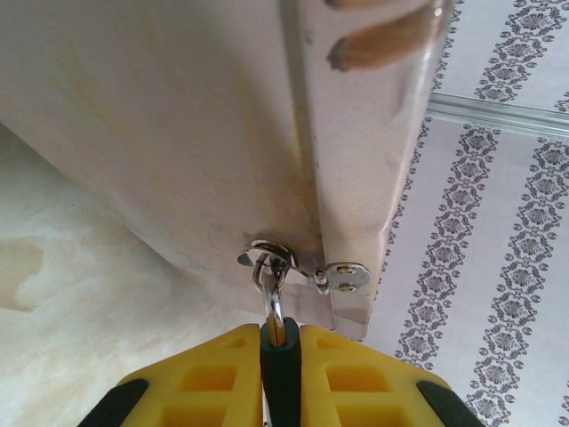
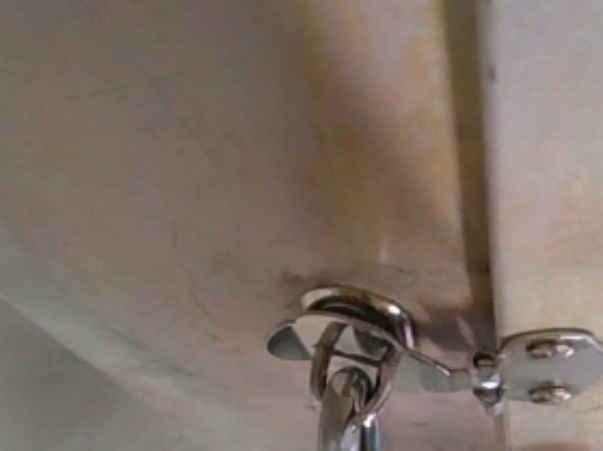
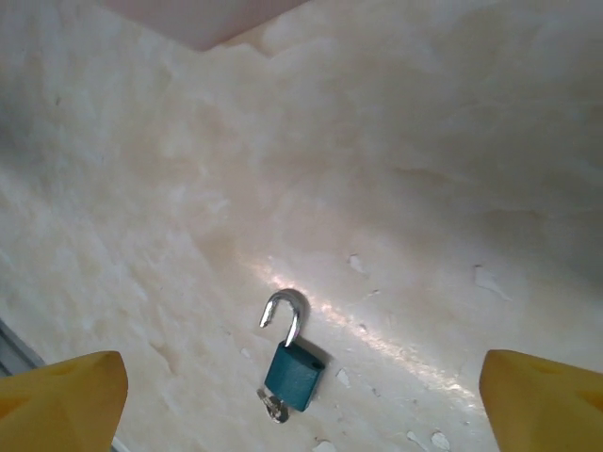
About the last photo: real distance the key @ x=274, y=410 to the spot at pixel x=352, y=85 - 160mm
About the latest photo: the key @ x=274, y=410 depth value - 188mm
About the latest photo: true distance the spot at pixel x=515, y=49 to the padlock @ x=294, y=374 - 160mm
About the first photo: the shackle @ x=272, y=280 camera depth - 91mm
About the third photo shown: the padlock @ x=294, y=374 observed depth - 173mm
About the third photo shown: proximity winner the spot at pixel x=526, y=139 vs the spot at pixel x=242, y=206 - The spot at pixel x=526, y=139
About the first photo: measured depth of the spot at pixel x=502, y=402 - 602mm
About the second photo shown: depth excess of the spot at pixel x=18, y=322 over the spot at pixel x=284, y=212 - 105mm
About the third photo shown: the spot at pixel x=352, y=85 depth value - 158mm
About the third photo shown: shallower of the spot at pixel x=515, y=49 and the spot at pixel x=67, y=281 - The spot at pixel x=515, y=49
